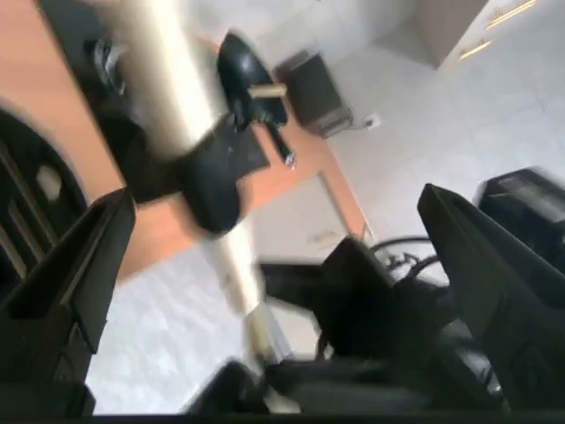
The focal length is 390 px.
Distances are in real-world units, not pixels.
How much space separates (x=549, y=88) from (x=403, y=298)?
2.21 meters

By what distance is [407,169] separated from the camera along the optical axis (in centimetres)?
211.9

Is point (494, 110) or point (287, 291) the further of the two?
point (494, 110)

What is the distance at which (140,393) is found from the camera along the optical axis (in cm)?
135.1

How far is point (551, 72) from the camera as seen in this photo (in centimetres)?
191.0

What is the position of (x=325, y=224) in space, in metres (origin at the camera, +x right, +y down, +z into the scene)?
(0.195, 0.055, 1.805)

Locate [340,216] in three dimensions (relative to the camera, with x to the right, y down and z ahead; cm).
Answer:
(26.3, 1.7, 179.2)

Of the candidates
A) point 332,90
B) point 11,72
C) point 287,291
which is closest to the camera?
point 287,291

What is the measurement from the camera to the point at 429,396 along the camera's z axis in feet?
0.48

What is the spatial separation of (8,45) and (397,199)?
186.9cm

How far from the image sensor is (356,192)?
2.04m

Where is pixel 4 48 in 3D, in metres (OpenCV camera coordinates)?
(-0.386, -0.227, 0.499)

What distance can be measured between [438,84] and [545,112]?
0.51 meters

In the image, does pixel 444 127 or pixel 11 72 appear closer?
pixel 11 72

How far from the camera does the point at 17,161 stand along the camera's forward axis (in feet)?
0.73

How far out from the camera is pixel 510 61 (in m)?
1.94

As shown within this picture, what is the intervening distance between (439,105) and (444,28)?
42.9cm

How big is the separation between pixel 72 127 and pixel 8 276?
436mm

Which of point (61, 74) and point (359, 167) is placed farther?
point (359, 167)

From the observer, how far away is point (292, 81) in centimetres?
174.3

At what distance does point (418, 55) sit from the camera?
2.00 m

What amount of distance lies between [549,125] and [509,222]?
2151 millimetres

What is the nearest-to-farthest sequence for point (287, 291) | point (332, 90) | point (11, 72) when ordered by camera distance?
point (287, 291) → point (11, 72) → point (332, 90)
